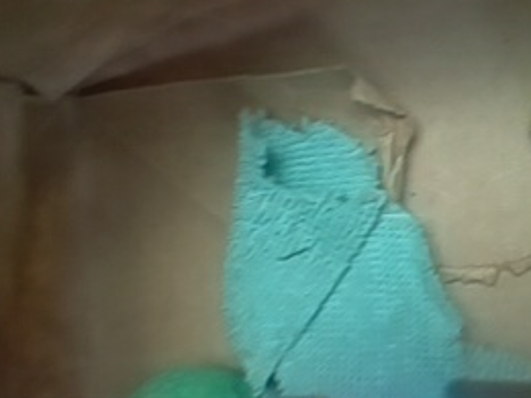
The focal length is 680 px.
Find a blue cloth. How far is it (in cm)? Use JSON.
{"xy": [340, 309], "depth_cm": 18.6}
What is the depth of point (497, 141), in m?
0.184
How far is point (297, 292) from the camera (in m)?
0.188
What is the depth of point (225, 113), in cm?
19.1
